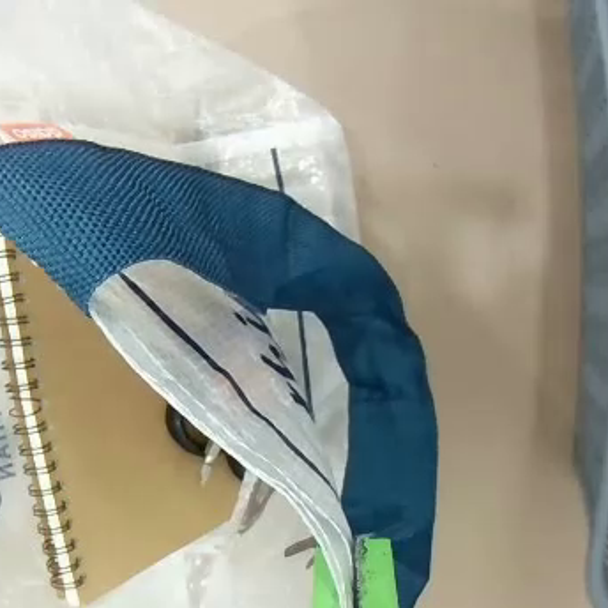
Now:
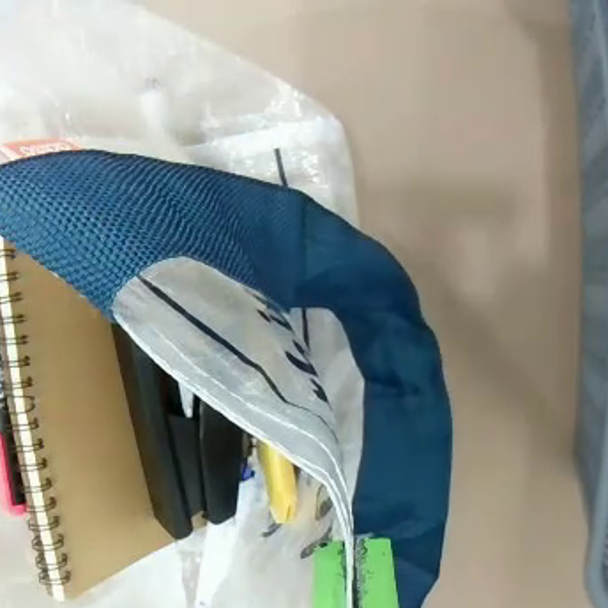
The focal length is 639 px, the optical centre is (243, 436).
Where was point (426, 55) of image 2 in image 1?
[428, 55]
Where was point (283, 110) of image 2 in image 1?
[281, 109]
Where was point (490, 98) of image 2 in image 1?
[491, 97]
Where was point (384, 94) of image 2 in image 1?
[385, 94]
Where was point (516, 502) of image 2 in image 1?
[518, 502]
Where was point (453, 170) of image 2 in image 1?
[454, 170]
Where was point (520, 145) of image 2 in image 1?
[521, 145]
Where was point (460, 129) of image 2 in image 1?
[461, 129]
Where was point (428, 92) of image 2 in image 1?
[429, 92]
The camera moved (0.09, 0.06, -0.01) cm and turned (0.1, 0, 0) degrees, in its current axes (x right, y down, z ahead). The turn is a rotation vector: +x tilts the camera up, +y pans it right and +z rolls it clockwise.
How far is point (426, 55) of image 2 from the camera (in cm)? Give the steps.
In image 1: (428, 55)
Lens distortion: too large to triangulate
Depth by eye ≈ 29.1 cm
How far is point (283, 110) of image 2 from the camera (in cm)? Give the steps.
In image 1: (281, 109)
Lens distortion: too large to triangulate
Depth by eye ≈ 31.6 cm
